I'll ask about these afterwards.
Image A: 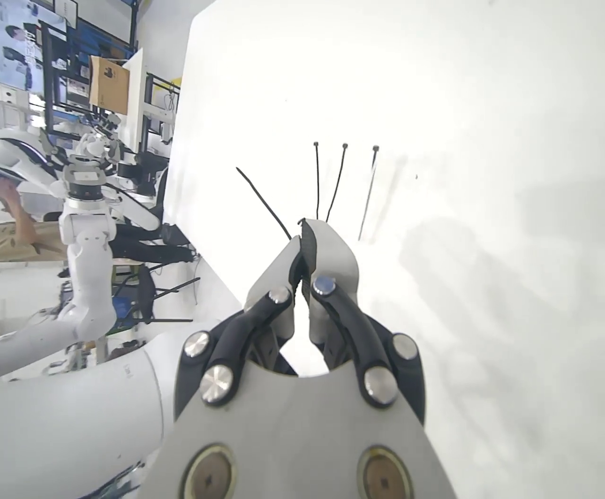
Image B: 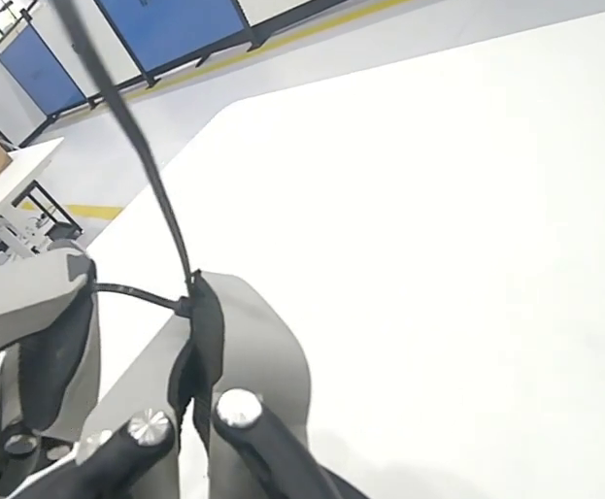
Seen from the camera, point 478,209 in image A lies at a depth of 17.1cm.
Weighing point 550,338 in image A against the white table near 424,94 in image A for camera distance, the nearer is point 550,338 in image A.
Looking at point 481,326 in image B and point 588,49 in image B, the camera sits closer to point 481,326 in image B.
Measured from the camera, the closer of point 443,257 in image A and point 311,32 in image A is point 443,257 in image A.
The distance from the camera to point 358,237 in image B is 32.5cm.
